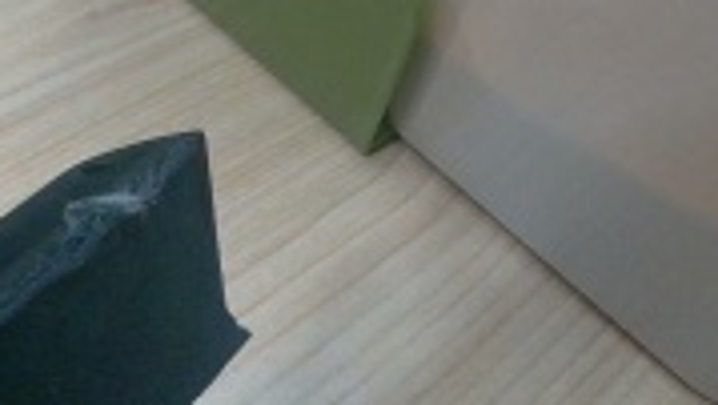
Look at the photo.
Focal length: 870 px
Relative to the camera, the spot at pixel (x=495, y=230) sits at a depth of 20 centimeters.
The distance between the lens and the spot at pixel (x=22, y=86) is 24 centimeters.
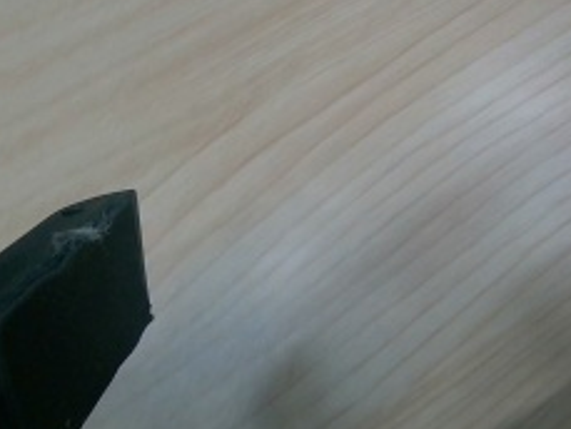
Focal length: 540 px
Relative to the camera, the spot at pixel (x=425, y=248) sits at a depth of 12 centimeters.
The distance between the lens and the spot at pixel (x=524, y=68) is 14 centimeters.
